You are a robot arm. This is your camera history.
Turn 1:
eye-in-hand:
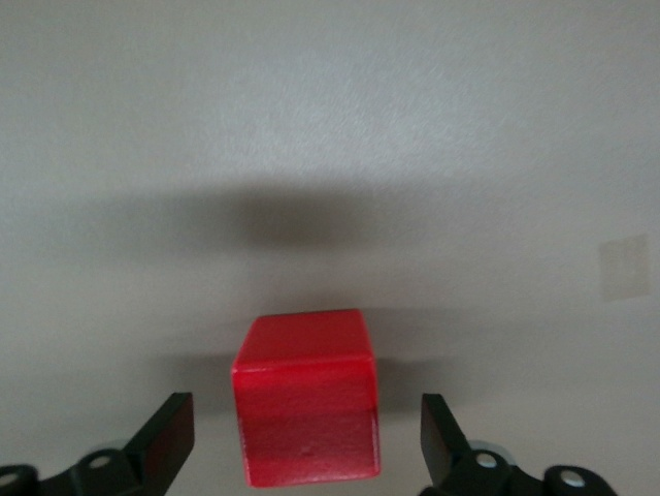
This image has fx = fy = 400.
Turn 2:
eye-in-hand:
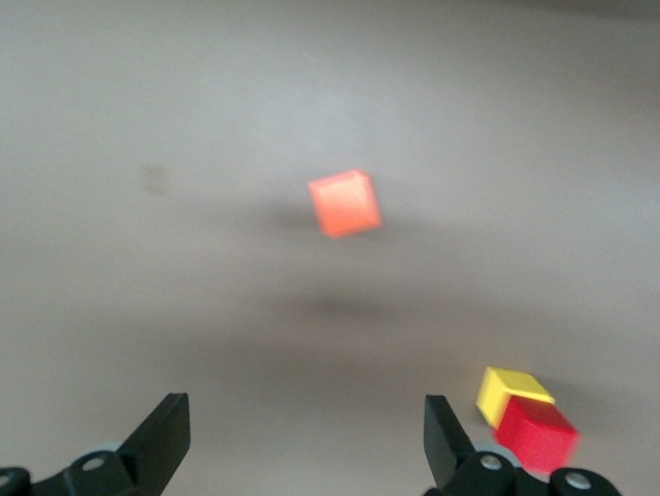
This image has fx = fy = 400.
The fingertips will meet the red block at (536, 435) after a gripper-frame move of 192 millimeters to the right, 117 millimeters down and 181 millimeters forward.
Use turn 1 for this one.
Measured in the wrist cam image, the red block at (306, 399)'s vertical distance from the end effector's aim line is 12 millimeters up.
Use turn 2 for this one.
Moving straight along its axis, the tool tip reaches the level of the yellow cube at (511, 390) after 232 millimeters.
